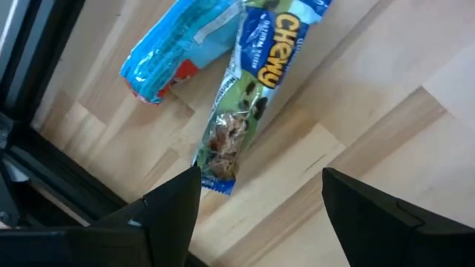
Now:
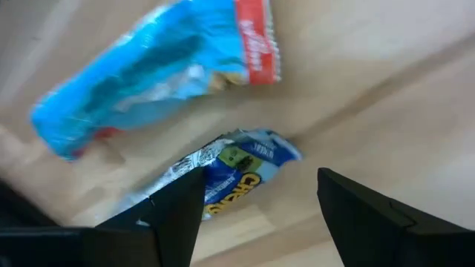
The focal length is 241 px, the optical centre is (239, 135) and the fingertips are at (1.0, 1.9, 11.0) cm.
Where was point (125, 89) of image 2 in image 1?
[204, 16]
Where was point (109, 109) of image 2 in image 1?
[191, 39]
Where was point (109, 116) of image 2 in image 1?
[190, 47]
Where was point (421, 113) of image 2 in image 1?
out of view
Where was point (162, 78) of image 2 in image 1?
out of view
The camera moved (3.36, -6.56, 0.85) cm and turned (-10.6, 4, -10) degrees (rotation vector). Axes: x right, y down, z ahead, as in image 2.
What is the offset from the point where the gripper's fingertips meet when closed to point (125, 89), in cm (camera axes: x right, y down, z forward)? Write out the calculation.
Match in image 1: (204, 16)
Lens distortion: small
Without the rotation = (204, 16) rotated by (10.6, -4, 10) degrees = (210, -54)
Shift in y = -54 − 89 = -143 px
Pixels from centre = -54 − 135 = -189 px
Depth = (focal length × move down − pixels from centre × move ahead) / shift = (241 × (-6.56) − (-189) × 0.85) / (-143) = (-1580.96 − (-160.65)) / (-143) = -1420.31 / (-143) = 9.9 cm
Right of the camera = (x − centre x) × depth / focal length = (125 − 239) × 9.9 / 241 = -4.7 cm
Down from the camera = (y − centre y) × depth / focal length = (89 − 135) × 9.9 / 241 = -1.9 cm
From the fingertips = (right, down, depth) − fingertips = (-4.7, -1.9, 9.9) − (1.0, 1.9, 11.0) = (-5.7, -3.8, -1.1) cm
Is that point where the fingertips would close? no
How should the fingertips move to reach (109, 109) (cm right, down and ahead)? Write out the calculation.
Match in image 1: (191, 39)
Lens distortion: small
Without the rotation = (191, 39) rotated by (10.6, -4, 10) degrees = (191, -29)
Shift in y = -29 − 109 = -138 px
Pixels from centre = -29 − 135 = -164 px
Depth = (focal length × move down − pixels from centre × move ahead) / shift = (241 × (-6.56) − (-164) × 0.85) / (-138) = (-1580.96 − (-139.4)) / (-138) = -1441.56 / (-138) = 10.4 cm
Right of the camera = (x − centre x) × depth / focal length = (109 − 239) × 10.4 / 241 = -5.6 cm
Down from the camera = (y − centre y) × depth / focal length = (109 − 135) × 10.4 / 241 = -1.1 cm
From the fingertips = (right, down, depth) − fingertips = (-5.6, -1.1, 10.4) − (1.0, 1.9, 11.0) = (-6.6, -3.0, -0.6) cm
Is that point where the fingertips would close? no
